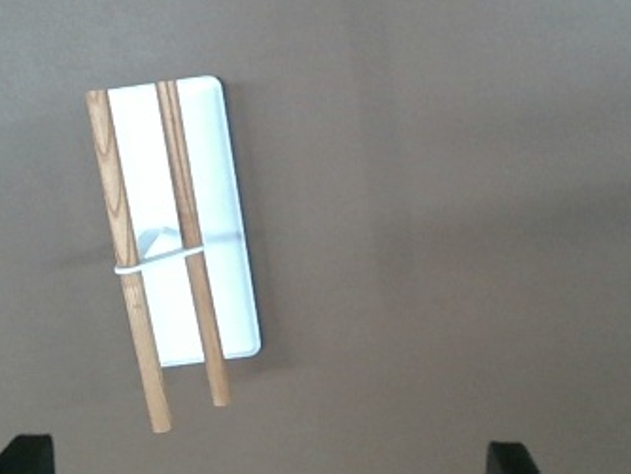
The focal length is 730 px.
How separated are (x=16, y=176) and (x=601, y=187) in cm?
49.4

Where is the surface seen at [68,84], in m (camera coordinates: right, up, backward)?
(-0.201, 0.125, -0.592)

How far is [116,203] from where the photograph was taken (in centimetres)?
48.6

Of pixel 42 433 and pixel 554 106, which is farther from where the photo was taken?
pixel 42 433

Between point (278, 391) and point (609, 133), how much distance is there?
1.186 feet

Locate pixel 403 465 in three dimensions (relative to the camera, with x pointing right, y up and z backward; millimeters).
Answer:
(80, -207, -674)

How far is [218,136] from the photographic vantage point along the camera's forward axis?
1.977 ft

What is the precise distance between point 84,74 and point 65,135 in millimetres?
52

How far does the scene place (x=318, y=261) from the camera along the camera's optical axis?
2.067ft

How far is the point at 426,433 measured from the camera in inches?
26.28

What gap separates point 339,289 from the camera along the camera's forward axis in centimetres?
63.6

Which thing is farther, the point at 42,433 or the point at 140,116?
the point at 42,433

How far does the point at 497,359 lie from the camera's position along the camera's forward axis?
653 mm

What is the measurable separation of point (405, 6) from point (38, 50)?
0.298 m

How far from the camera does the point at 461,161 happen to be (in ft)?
2.011

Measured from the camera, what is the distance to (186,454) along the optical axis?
667 millimetres

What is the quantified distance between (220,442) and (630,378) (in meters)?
0.373

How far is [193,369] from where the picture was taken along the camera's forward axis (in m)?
0.647

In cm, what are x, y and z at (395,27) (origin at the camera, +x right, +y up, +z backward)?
(6.5, 17.0, -58.7)

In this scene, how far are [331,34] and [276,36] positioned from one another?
44mm
